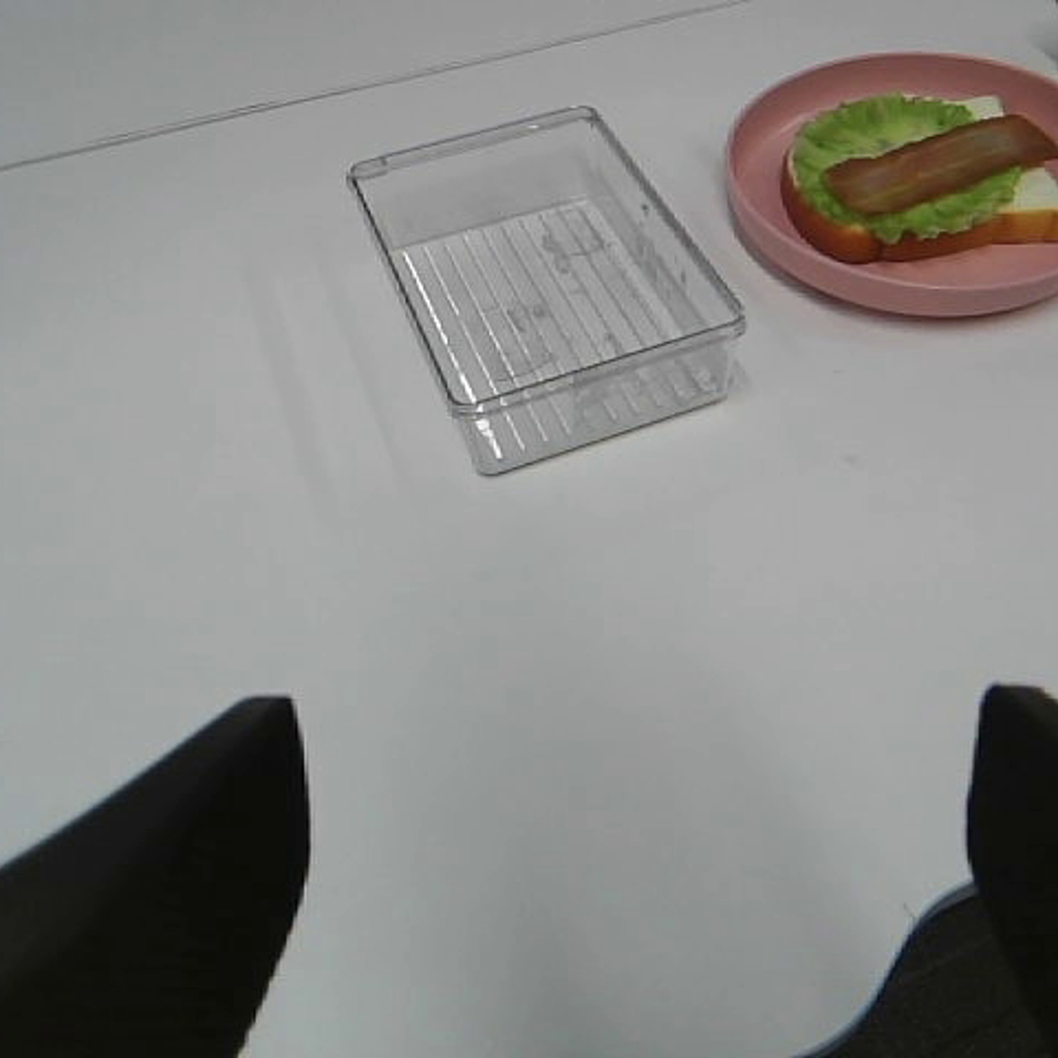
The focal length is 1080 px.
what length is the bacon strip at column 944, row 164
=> Approximately 0.117 m
